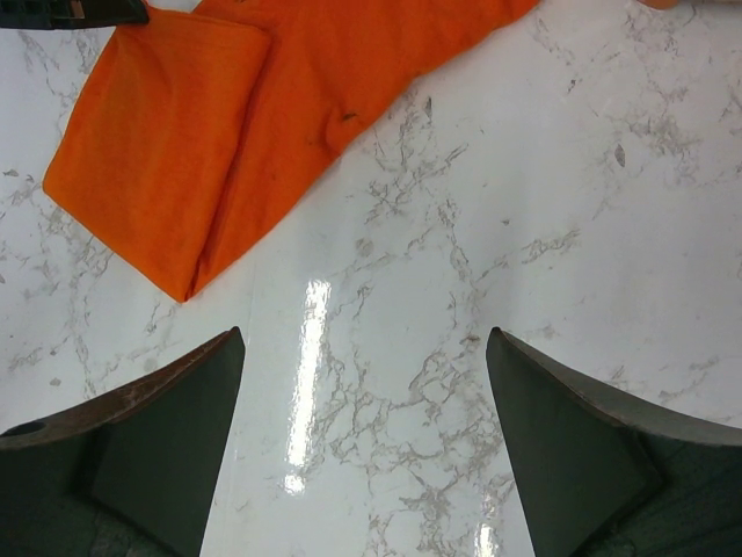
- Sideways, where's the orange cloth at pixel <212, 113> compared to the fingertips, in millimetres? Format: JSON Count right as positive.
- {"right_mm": -109}
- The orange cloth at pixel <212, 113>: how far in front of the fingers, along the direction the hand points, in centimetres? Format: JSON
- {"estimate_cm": 22.3}
